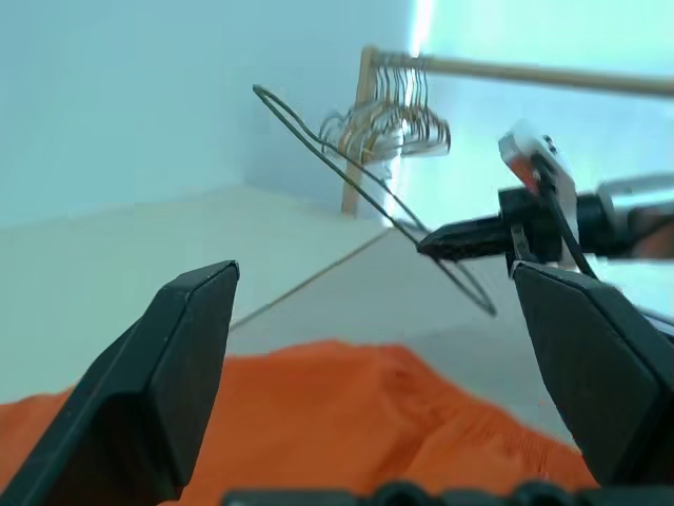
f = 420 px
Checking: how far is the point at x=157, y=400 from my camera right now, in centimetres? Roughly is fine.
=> 6 cm.
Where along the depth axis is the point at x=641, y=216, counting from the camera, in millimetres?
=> 287 mm.
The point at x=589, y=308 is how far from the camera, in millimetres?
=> 75 mm.
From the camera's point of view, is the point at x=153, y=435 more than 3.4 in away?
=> No.
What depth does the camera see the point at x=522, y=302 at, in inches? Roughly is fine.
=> 4 in.
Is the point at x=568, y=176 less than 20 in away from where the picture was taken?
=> Yes.
